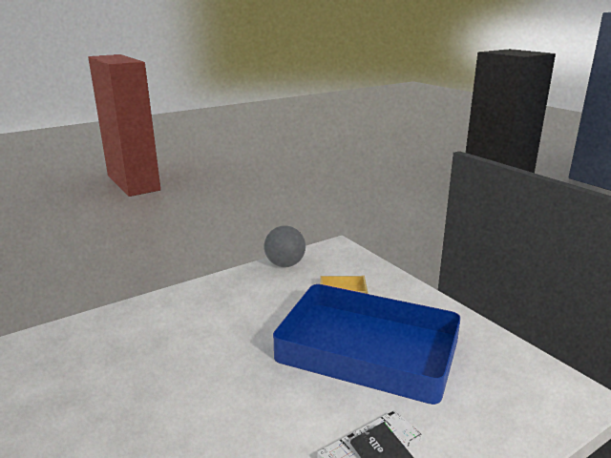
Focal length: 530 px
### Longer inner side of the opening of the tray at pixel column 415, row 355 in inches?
9

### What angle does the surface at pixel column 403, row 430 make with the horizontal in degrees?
0

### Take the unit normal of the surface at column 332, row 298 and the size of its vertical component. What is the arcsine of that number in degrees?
0

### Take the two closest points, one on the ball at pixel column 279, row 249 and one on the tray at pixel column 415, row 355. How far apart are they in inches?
4

